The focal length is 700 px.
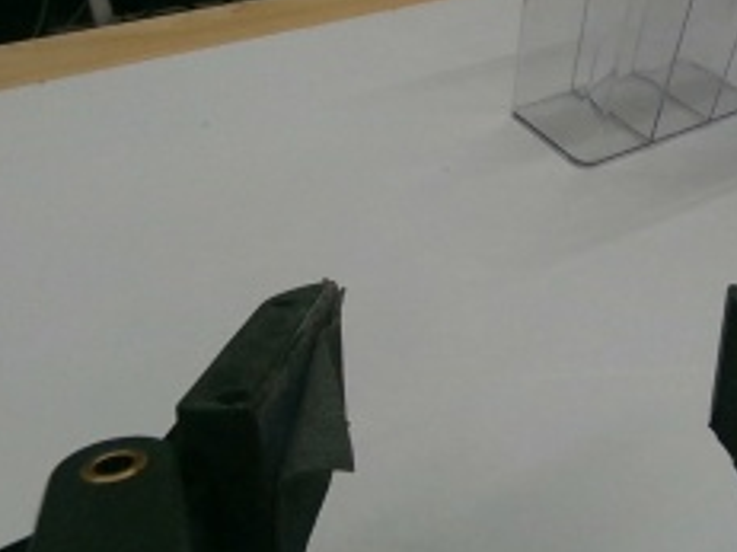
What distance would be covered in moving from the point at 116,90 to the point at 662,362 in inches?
11.33

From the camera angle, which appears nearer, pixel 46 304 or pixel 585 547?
pixel 585 547

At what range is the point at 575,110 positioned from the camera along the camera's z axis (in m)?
0.30

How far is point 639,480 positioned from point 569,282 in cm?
8.5

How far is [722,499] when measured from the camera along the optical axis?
18.7 centimetres

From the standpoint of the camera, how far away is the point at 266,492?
0.07m

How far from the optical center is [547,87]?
1.016ft

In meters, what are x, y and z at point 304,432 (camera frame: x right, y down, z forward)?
(-0.007, 0.019, 0.085)

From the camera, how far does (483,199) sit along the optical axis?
0.29 m

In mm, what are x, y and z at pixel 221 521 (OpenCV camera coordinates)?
(-15, 26, 74)

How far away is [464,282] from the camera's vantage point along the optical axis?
257 millimetres

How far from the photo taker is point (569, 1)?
0.28 metres

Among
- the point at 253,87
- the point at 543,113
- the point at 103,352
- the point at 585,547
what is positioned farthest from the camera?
the point at 253,87

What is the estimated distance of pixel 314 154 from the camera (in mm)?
320

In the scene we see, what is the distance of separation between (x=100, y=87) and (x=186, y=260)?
0.14 metres

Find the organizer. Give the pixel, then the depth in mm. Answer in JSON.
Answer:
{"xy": [655, 30], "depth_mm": 272}

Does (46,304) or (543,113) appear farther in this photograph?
(543,113)

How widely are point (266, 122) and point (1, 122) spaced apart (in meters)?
0.12
